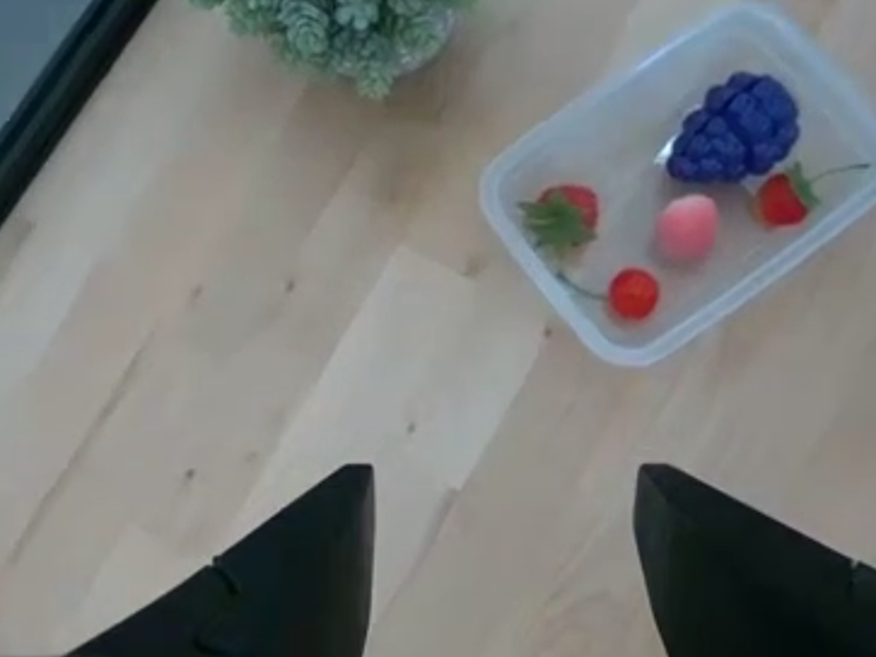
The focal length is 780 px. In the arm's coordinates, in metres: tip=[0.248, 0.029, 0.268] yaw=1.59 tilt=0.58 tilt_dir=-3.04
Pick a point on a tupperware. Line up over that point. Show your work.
Tupperware: at (698, 179)
Where the gripper would land: (495, 540)
Gap right in the image ≈ 0.104 m
Gap up in the image ≈ 0.173 m
Image right, in the arm's axes = (cos(yaw), sin(yaw)) = (cos(1.59), sin(1.59)) = (-0.019, 1.000)
Image up, in the arm's axes = (-sin(yaw), cos(yaw)) = (-1.000, -0.019)
Move = gap right × image right + gap up × image up = 0.104 × (-0.019, 1.000) + 0.173 × (-1.000, -0.019) = (-0.175, 0.101) m
Goal = tip + move = (0.248, 0.029) + (-0.175, 0.101) = (0.073, 0.130) m
Length of the move = √((-0.175)² + 0.101²) = 0.202 m
Already lined up (within 0.02 m)? 0.202 ≥ 0.02, so no
